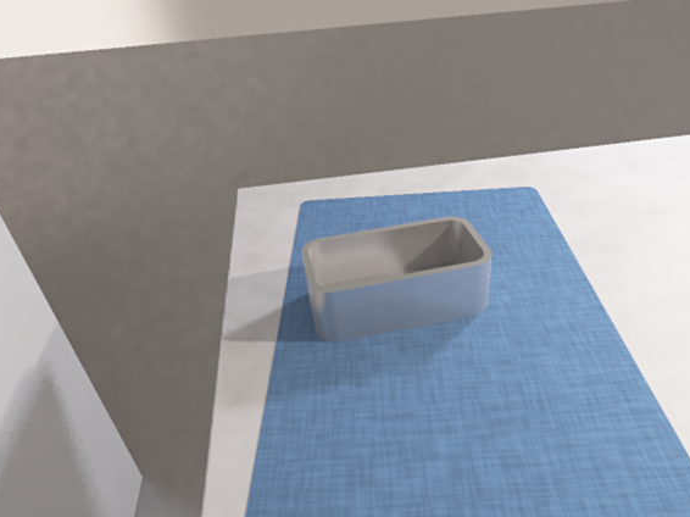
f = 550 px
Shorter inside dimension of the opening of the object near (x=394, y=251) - 0.080 metres
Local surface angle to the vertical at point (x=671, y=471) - 90 deg
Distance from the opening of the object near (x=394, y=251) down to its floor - 0.052 metres
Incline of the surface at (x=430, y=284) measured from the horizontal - 90 deg
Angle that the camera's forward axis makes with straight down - 57 deg
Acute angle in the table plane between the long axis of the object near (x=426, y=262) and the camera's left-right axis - 10 deg
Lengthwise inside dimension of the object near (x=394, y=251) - 0.161 metres
